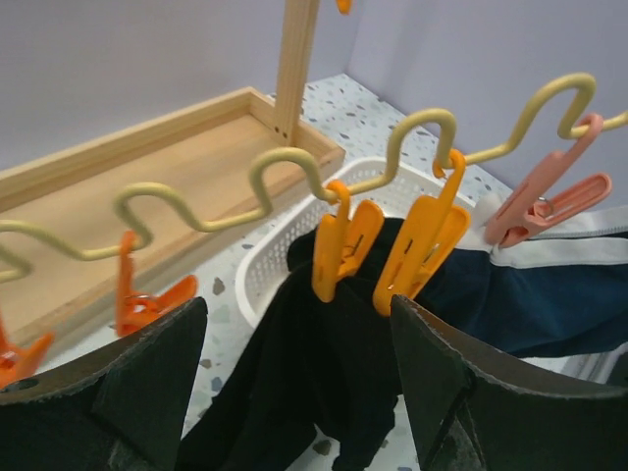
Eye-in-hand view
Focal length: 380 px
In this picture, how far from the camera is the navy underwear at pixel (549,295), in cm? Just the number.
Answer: 22.8
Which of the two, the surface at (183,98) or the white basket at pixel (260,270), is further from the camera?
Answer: surface at (183,98)
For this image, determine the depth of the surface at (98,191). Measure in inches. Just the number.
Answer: 21.1
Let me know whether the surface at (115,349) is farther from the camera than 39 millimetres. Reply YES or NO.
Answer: YES
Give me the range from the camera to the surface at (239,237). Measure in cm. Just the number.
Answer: 53.4
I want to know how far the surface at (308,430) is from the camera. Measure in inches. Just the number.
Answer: 13.6
